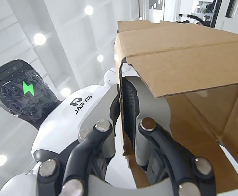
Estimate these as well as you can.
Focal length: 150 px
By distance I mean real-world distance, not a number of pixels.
The point at (111,3) and the point at (59,112) sit about 5.81 m from each other.
A straight line from the point at (227,25) to the point at (110,58) would be 5.48 m long.
Seen from the camera, the point at (227,25) lies at a depth of 0.73 m.
The actual distance between the point at (36,54) and the point at (67,142) is close to 3.77 m.
The point at (89,13) is at a depth of 4.49 m.
